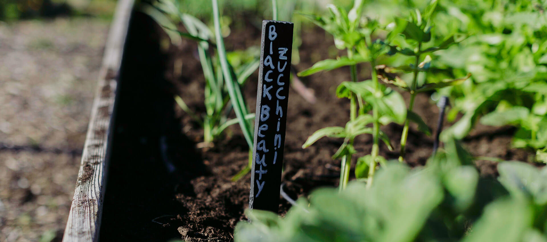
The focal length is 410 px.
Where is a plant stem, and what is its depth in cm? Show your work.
Pixel: (352, 117)
Edges: (343, 189), (352, 52)
Span in pixels = √((352 − 343)² + (189 − 52)²) = 137 px
True span ≈ 21.0 cm
Depth = focal length × true span ÷ span in pixels = 410 × 21.0 ÷ 137 = 62.8 cm
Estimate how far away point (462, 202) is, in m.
0.347
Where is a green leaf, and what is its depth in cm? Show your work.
Pixel: (330, 65)
Edges: (298, 73), (365, 59)
Span in pixels = √((365 − 298)² + (73 − 59)²) = 68 px
True span ≈ 9.7 cm
Depth = focal length × true span ÷ span in pixels = 410 × 9.7 ÷ 68 = 58.5 cm
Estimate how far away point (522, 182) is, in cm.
39.8
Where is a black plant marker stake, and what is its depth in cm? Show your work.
Pixel: (270, 115)
Edges: (263, 208), (278, 22)
Span in pixels = √((278 − 263)² + (208 − 22)²) = 187 px
True span ≈ 23.4 cm
Depth = focal length × true span ÷ span in pixels = 410 × 23.4 ÷ 187 = 51.3 cm
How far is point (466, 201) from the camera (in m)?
0.346
